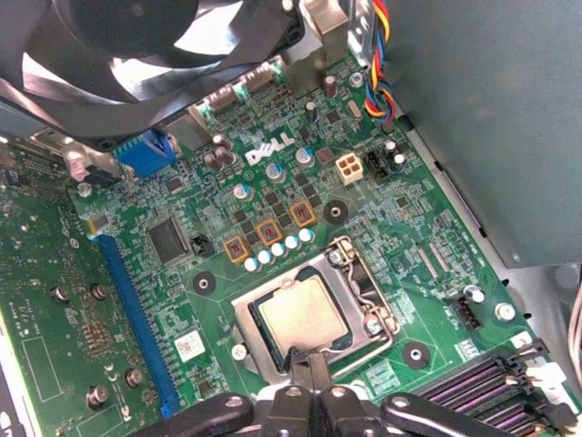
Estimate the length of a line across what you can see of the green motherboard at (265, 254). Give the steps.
Actual size ≈ 18.3 cm
Endpoints: (10, 337), (445, 196)
Size in the image = √((445 − 10)² + (337 − 196)²) = 457 px
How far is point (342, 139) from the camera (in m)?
0.185
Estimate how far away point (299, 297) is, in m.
0.169
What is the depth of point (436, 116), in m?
0.160
